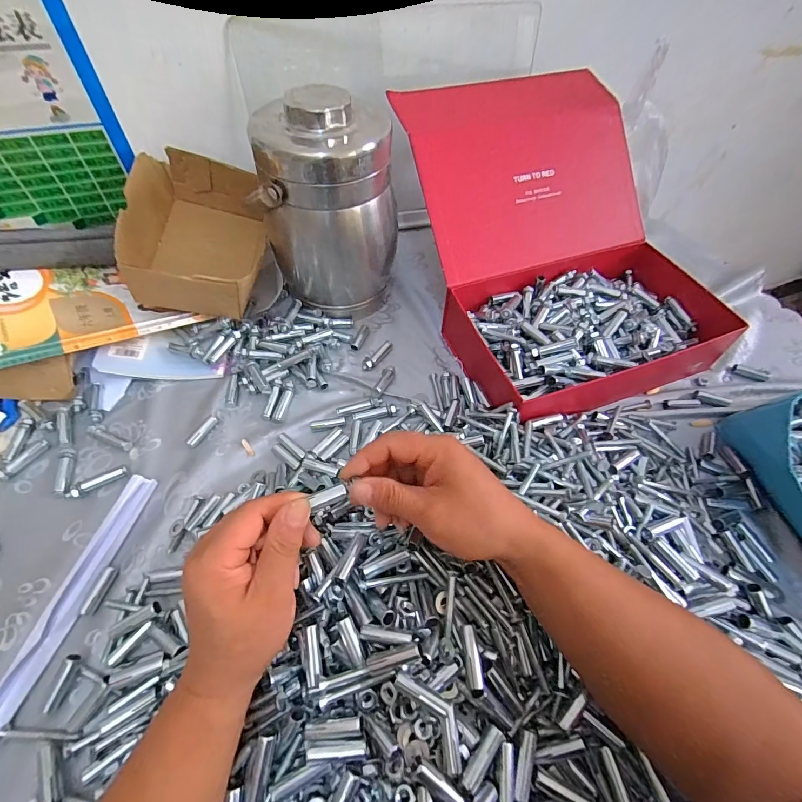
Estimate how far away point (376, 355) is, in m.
0.502
